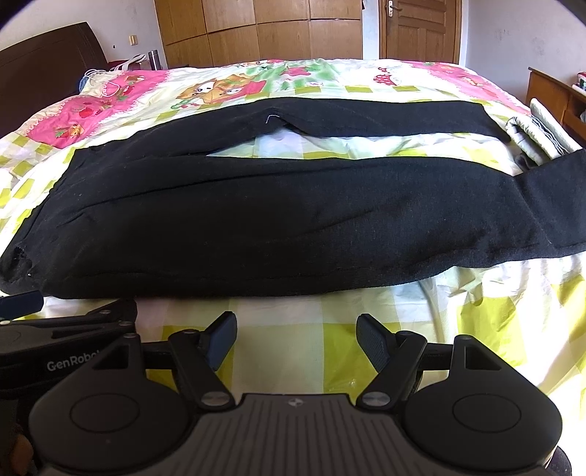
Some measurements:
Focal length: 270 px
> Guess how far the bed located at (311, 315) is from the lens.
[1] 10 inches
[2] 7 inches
2
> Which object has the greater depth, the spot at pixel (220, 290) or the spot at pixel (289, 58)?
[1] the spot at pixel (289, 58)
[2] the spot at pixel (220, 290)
1
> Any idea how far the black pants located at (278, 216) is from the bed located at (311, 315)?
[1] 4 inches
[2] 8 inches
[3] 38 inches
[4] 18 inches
1
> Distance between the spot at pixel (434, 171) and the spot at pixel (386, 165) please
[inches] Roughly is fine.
2 inches.
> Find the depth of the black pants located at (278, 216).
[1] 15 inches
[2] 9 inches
2
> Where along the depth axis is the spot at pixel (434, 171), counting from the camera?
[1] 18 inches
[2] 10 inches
2
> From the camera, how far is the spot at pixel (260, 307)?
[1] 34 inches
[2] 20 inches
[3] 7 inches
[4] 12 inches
3
